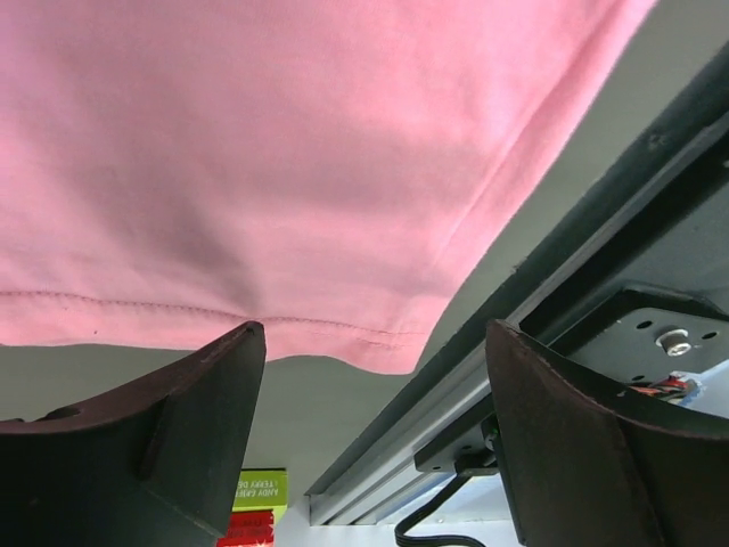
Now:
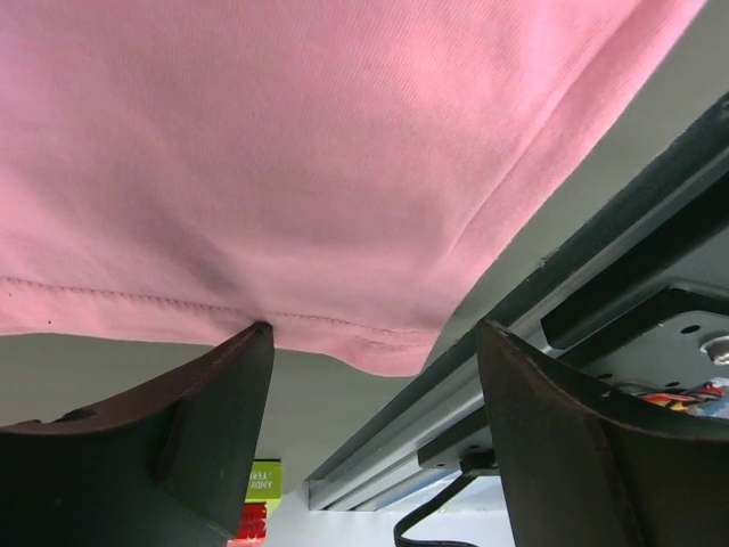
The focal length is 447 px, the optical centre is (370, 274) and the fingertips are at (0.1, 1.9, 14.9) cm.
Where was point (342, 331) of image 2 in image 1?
[345, 333]
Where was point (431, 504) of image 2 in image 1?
[428, 506]
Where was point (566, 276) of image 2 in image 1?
[540, 282]
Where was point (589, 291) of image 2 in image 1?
[559, 295]
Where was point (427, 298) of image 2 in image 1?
[419, 301]
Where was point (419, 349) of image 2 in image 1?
[413, 349]
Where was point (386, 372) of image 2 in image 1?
[384, 369]
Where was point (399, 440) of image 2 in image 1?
[397, 445]
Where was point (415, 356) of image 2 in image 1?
[409, 355]
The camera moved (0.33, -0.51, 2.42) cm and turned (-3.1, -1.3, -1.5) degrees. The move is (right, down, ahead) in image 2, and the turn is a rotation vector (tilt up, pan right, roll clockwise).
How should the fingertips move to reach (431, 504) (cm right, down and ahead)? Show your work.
Match in image 1: (428, 506)
Lens distortion: small
Without the rotation = (428, 506) rotated by (3.1, 1.3, 1.5) degrees = (431, 478)
Shift in y = 478 - 504 = -26 px
Pixels from centre = 478 - 274 = 204 px
Depth = (focal length * move down - pixels from centre * move ahead) / shift = (447 * (-0.51) - 204 * 2.42) / (-26) = (-227.97 - 493.68) / (-26) = -721.65 / (-26) = 27.8 cm
Right of the camera ~ 3.8 cm
Down from the camera ~ 14.5 cm
From the fingertips = (right, down, depth) - fingertips = (3.8, 14.5, 27.8) - (0.1, 1.9, 14.9) = (3.7, 12.6, 12.9) cm
Between the fingers? no
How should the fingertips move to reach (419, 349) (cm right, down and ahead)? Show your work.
Match in image 1: (413, 349)
Lens distortion: small
Without the rotation = (413, 349) rotated by (3.1, 1.3, 1.5) degrees = (421, 326)
Shift in y = 326 - 349 = -23 px
Pixels from centre = 326 - 274 = 52 px
Depth = (focal length * move down - pixels from centre * move ahead) / shift = (447 * (-0.51) - 52 * 2.42) / (-23) = (-227.97 - 125.84) / (-23) = -353.81 / (-23) = 15.4 cm
Right of the camera = (x - centre x) * depth / focal length = (419 - 370) * 15.4 / 447 = 1.7 cm
Down from the camera = (y - centre y) * depth / focal length = (349 - 274) * 15.4 / 447 = 2.6 cm
From the fingertips = (right, down, depth) - fingertips = (1.7, 2.6, 15.4) - (0.1, 1.9, 14.9) = (1.6, 0.7, 0.5) cm
Between the fingers? yes
